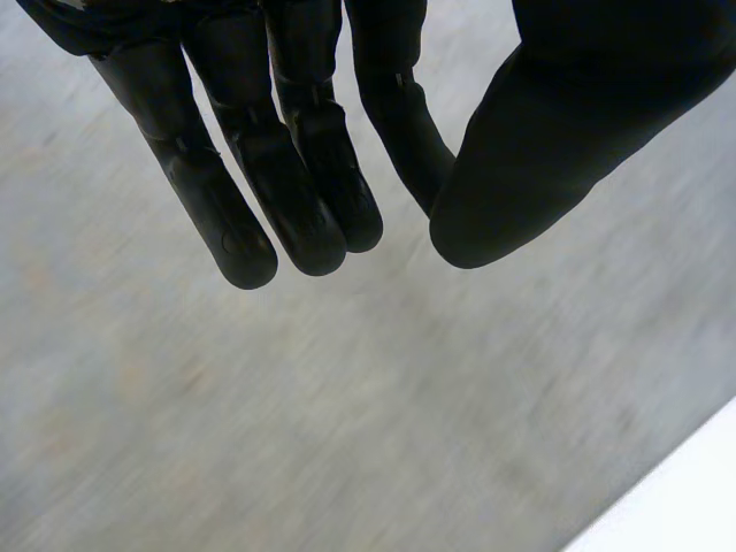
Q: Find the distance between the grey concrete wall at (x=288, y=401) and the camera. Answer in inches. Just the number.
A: 21
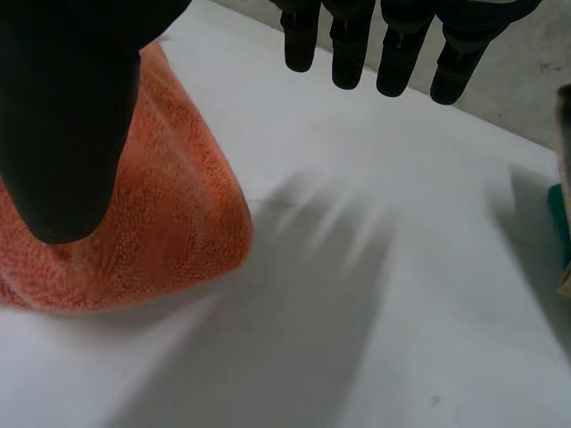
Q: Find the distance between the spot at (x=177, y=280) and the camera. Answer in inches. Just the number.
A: 6
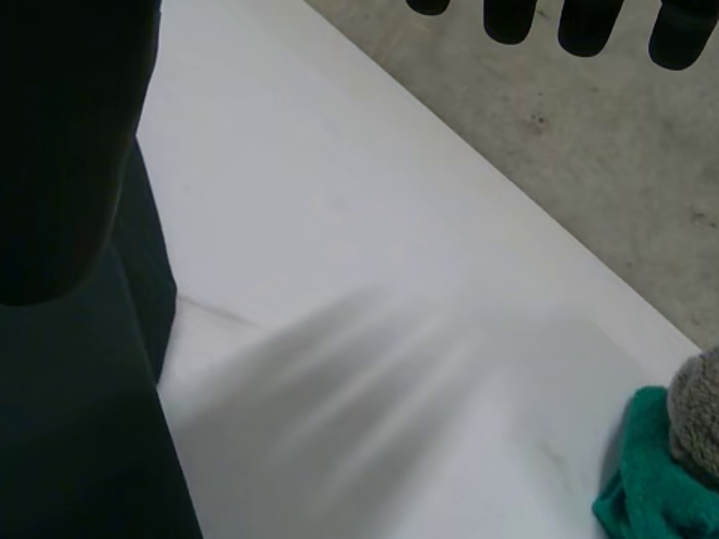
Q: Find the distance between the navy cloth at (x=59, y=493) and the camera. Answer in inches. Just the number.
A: 7
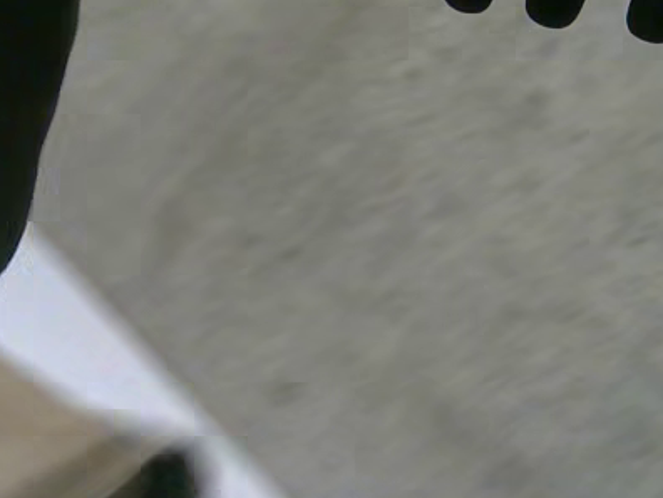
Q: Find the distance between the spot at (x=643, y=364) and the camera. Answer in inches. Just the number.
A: 20
